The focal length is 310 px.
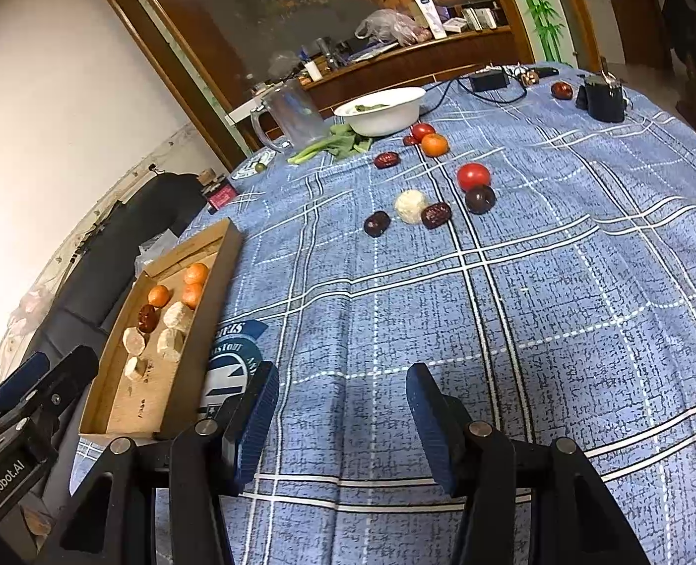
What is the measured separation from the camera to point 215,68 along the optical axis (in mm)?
1058

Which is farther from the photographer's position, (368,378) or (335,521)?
(368,378)

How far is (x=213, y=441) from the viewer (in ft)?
0.223

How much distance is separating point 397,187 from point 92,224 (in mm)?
1457

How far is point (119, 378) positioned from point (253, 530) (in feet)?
1.042

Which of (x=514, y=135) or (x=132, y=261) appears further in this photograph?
(x=132, y=261)

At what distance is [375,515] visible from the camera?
0.398ft

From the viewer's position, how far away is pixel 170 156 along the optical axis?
4.573 feet

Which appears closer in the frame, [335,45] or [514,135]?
[514,135]

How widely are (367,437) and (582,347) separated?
0.133 metres

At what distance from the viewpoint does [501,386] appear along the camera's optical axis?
0.142 meters

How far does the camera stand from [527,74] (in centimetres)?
39.7

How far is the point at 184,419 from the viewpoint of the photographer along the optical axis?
0.207 metres

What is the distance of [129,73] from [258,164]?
146.9cm

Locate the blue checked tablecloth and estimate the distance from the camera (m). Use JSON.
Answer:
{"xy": [544, 344], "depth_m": 0.144}

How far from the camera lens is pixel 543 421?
0.117 m

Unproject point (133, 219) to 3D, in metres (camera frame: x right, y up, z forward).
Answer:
(-0.937, 0.284, 1.077)

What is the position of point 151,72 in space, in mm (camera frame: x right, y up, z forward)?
(-1146, 1252, 1188)
